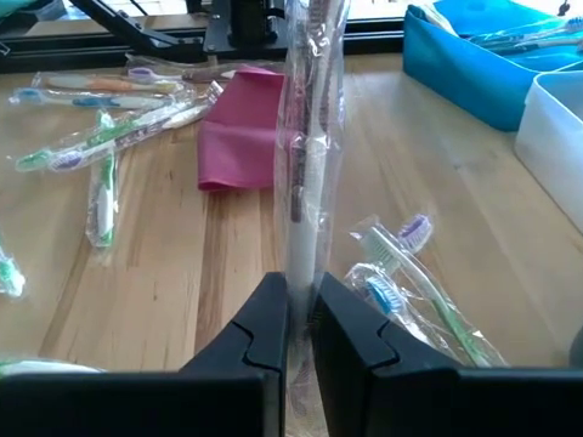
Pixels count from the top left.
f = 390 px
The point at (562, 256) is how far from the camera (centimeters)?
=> The point at (562, 256) lies at roughly 29.5 centimeters from the camera.
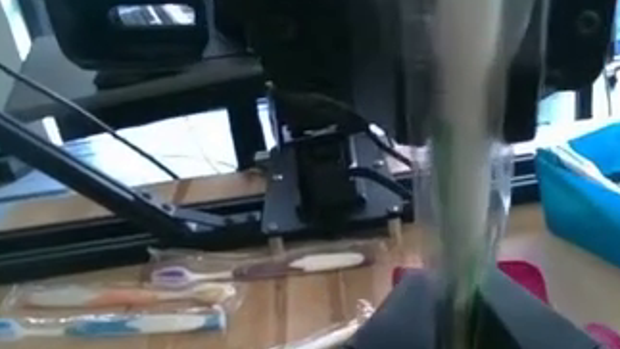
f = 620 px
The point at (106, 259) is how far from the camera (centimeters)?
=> The point at (106, 259) lies at roughly 57.7 centimeters from the camera.
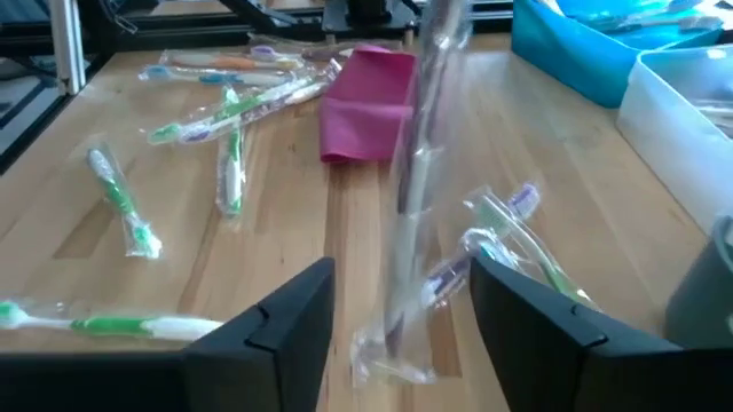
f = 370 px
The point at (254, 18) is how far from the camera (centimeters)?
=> The point at (254, 18) lies at roughly 48.5 centimeters from the camera.
